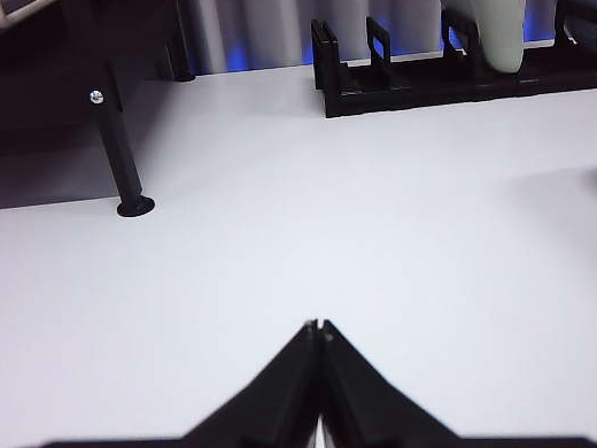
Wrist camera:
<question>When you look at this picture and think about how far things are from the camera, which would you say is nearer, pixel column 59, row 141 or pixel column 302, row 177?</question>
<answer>Pixel column 302, row 177.</answer>
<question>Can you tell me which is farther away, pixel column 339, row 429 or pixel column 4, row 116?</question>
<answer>Pixel column 4, row 116.</answer>
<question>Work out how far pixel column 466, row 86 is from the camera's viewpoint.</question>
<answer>558 millimeters.</answer>
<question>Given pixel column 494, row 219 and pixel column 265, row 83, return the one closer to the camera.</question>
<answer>Pixel column 494, row 219.</answer>
